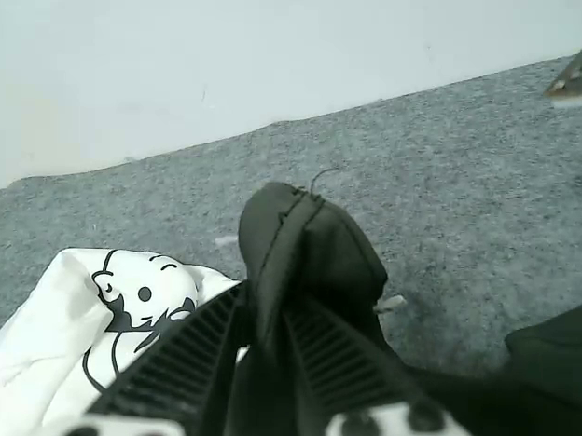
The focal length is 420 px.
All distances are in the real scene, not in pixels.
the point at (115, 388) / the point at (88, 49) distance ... 41.4 centimetres
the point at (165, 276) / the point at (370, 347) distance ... 21.4 centimetres
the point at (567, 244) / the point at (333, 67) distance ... 26.6 centimetres
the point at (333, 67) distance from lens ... 41.8 centimetres
